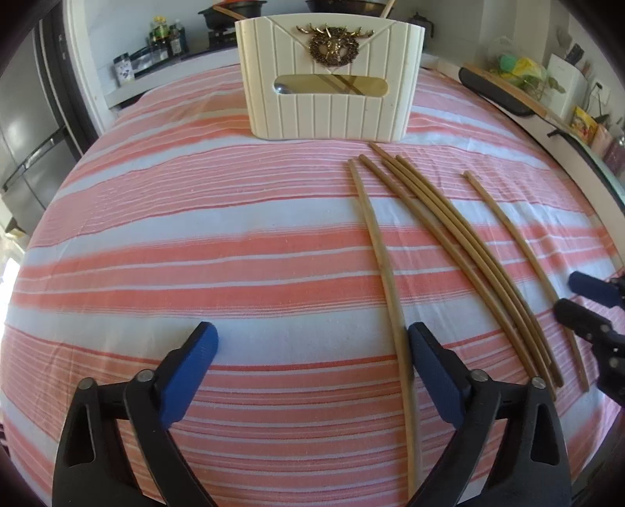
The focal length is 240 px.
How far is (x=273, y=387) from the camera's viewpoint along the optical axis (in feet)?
0.323

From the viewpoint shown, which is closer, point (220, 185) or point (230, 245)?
point (230, 245)

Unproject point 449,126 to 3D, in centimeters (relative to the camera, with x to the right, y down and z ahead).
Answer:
(18.2, -17.2, 24.3)

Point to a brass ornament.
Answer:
(333,45)

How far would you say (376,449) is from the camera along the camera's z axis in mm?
80

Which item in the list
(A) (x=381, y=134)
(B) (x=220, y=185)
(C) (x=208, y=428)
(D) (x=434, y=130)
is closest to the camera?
(C) (x=208, y=428)

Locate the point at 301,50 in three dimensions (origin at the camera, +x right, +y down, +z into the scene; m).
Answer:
(-0.007, -0.163, 0.137)

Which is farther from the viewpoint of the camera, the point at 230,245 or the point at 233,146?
the point at 233,146

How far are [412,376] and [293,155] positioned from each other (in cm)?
18.5

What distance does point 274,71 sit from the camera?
0.504 feet

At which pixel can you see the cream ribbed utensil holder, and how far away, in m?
[329,113], 0.188 m

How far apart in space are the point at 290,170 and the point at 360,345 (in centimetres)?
13.8

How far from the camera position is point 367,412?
3.57 inches

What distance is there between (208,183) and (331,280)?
128 millimetres

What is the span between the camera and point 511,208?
0.540 feet

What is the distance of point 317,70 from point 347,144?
0.245 ft

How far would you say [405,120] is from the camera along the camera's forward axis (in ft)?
0.633

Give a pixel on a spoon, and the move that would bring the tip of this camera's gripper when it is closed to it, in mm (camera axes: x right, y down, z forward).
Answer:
(282, 88), offset (-23, -180, 38)

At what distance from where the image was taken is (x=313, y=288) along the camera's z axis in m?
0.126

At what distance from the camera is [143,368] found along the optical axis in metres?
0.099
